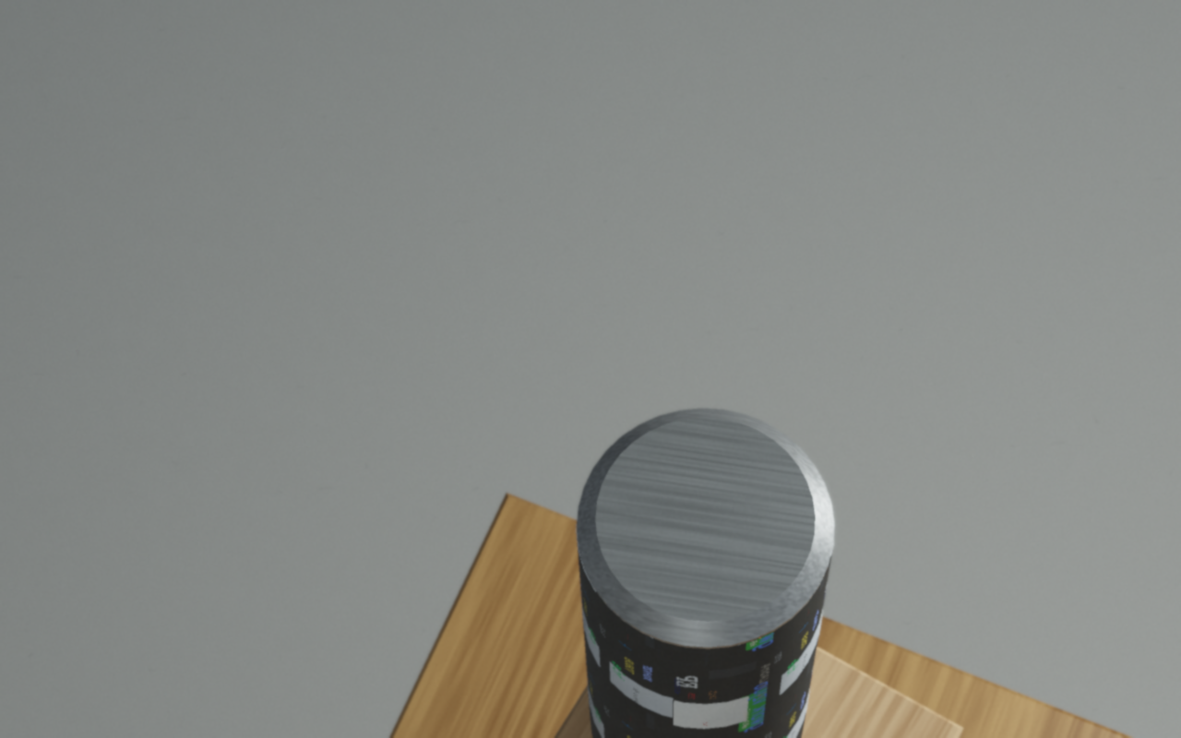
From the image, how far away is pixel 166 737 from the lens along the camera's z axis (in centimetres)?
158.3

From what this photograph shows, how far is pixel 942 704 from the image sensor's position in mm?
944

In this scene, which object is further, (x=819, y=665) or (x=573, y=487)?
(x=573, y=487)

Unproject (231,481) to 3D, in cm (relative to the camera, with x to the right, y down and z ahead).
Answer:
(-22.5, 7.0, 165.4)

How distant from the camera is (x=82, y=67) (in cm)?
178.7

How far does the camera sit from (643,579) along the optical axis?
53.4 centimetres

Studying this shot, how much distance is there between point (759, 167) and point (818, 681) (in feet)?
3.607

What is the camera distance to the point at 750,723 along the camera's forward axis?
1.916 feet

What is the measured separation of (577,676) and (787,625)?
1.380 feet

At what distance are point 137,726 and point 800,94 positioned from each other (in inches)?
23.65

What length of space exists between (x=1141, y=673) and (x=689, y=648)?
3.625 feet

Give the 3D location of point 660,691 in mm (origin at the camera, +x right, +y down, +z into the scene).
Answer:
(15, 69, 562)

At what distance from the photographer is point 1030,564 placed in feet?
5.308

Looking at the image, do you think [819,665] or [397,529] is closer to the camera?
[819,665]

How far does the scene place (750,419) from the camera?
1.811 feet

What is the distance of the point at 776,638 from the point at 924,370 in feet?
3.775

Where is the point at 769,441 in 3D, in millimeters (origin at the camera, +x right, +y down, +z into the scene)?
(37, 15, 547)

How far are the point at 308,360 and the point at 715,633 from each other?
1177 mm

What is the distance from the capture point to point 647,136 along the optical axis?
175.4 centimetres

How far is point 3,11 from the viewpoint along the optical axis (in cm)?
180.8

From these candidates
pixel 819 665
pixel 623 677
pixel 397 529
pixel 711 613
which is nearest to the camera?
pixel 711 613

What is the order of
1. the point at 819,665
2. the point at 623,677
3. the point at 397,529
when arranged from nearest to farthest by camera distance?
1. the point at 623,677
2. the point at 819,665
3. the point at 397,529
